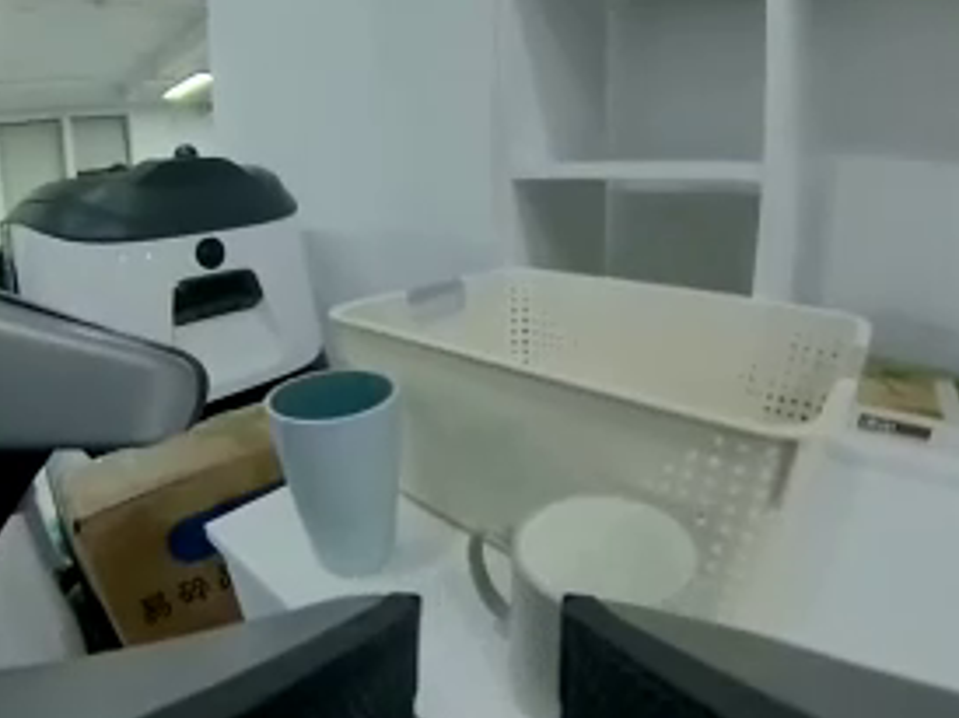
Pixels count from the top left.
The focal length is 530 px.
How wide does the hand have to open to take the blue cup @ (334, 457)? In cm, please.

Approximately 6.8 cm

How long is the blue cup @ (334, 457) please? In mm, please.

Approximately 132 mm

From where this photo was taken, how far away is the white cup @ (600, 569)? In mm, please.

Approximately 203 mm

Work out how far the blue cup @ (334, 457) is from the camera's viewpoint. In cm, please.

Approximately 28.2 cm

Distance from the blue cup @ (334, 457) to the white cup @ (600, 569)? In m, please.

Approximately 0.156 m

